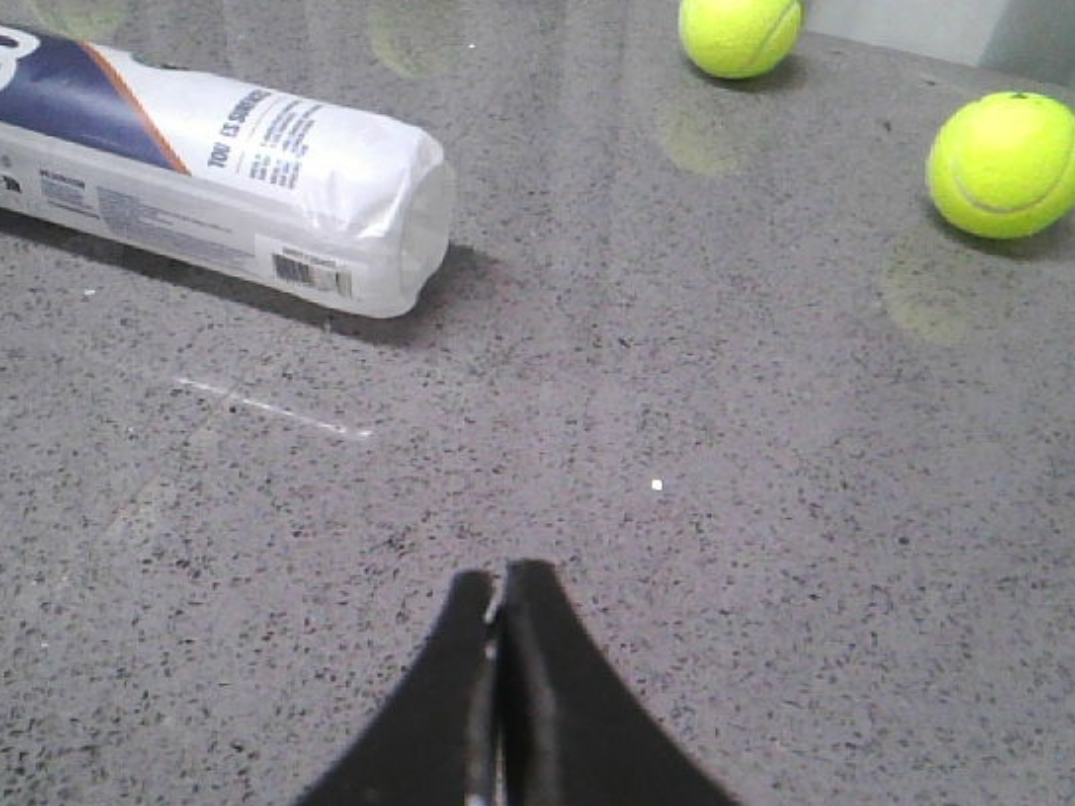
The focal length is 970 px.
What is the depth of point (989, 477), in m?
0.349
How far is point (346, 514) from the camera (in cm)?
31.3
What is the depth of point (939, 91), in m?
0.582
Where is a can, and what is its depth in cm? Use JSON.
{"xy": [307, 198], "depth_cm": 34.2}
